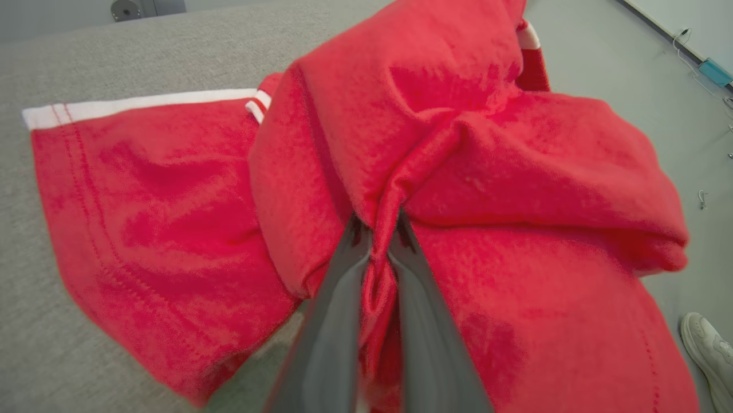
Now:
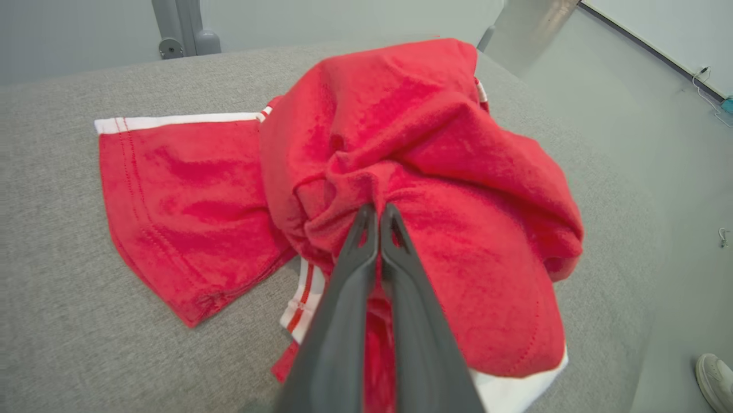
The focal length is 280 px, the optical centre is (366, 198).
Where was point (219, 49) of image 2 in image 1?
[184, 9]
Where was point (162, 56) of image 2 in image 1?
[116, 19]
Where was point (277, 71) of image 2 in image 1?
[263, 33]
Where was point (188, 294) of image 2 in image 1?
[189, 366]
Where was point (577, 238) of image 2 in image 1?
[683, 247]
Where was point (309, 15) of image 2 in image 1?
out of view
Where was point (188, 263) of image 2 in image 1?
[182, 316]
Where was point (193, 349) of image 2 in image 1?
out of view
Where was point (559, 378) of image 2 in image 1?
hidden
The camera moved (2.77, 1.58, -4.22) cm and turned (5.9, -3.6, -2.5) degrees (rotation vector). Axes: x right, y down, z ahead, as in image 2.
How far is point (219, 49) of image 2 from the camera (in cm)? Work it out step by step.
Same point in image 1: (184, 9)
Lens distortion: small
Corrected for the turn = (184, 9) rotated by (-5.9, 3.6, 2.5) degrees = (225, 48)
Disparity in x = 225 - 219 = 6 px, too small to triangulate
Depth by eye ≈ 53.5 cm
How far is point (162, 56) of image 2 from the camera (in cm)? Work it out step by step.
Same point in image 1: (116, 19)
Lens distortion: too large to triangulate
Depth by eye ≈ 48.2 cm
